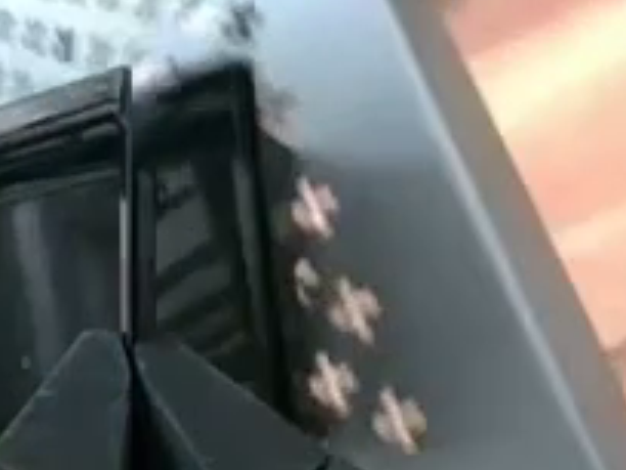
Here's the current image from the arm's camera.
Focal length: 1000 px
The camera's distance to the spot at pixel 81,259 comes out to 13.7 centimeters.
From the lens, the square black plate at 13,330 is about 13.9 centimeters away.
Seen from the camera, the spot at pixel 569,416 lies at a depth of 12.5 centimeters.
